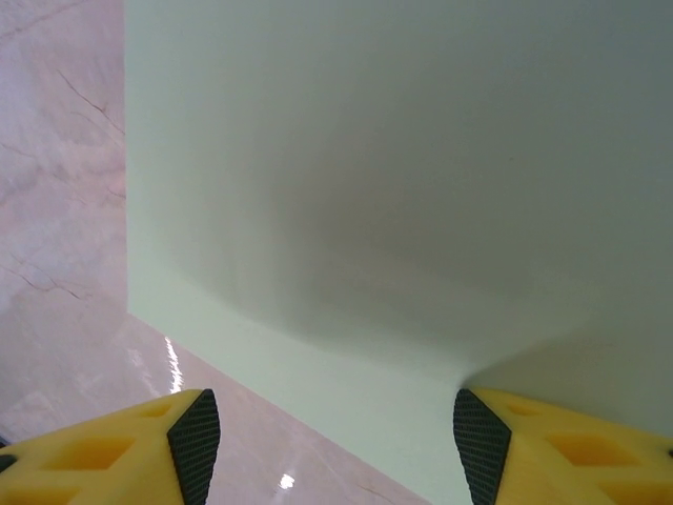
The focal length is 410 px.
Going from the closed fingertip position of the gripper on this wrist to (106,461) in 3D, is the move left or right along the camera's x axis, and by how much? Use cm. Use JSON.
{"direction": "left", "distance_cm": 4.1}

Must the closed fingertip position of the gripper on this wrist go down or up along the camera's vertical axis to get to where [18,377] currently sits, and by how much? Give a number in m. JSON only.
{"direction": "down", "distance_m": 0.028}

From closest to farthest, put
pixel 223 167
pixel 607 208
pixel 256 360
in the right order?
pixel 607 208 < pixel 223 167 < pixel 256 360

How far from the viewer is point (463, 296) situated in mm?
81

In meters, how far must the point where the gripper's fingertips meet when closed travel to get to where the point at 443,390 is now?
0.024

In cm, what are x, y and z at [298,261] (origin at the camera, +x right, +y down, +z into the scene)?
(-0.8, 0.2, 9.6)

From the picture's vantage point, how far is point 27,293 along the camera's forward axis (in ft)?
0.541

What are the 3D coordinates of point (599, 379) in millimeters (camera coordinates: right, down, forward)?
(50, 23, 76)

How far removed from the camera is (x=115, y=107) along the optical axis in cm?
10.2

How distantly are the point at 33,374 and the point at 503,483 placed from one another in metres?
0.217

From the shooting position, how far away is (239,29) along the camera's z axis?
0.258ft

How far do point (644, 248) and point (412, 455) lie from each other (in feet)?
0.240

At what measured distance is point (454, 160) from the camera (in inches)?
2.80

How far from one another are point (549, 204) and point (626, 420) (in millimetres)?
45

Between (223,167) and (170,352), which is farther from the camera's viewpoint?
(170,352)

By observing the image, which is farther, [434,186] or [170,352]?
[170,352]

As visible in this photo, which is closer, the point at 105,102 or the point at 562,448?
the point at 562,448

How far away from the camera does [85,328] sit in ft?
0.511

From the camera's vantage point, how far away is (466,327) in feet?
0.275

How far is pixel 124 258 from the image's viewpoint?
4.96 inches

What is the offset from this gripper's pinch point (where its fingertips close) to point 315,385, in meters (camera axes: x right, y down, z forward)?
(-0.006, 0.000, 0.019)

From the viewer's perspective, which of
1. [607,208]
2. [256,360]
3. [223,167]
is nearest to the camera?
[607,208]

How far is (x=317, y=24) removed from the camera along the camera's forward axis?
2.83 inches

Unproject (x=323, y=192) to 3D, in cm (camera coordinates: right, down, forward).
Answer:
(-0.2, -1.3, 8.5)

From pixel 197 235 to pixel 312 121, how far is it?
4.7cm

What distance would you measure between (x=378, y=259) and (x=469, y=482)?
2.02 inches

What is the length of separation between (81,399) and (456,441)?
17.0 centimetres
